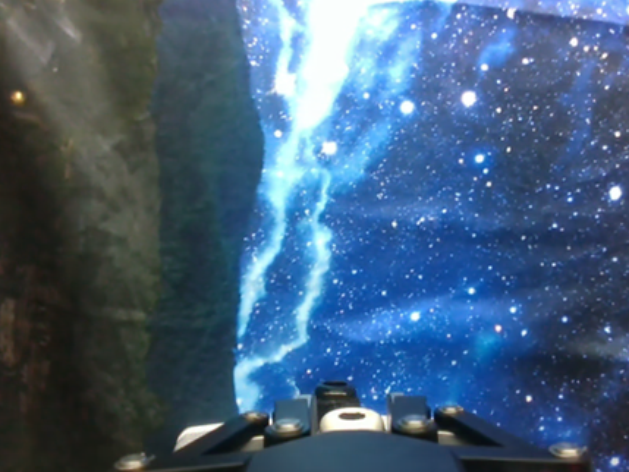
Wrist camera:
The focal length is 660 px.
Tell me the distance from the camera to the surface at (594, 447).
44.3 cm.
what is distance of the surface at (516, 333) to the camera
43.4 cm.
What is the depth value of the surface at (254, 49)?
42.6 cm.
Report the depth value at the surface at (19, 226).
41.1 cm.
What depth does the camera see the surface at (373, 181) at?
43.2 cm.
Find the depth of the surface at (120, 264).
42.3 cm.
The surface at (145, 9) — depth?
41.9 cm.
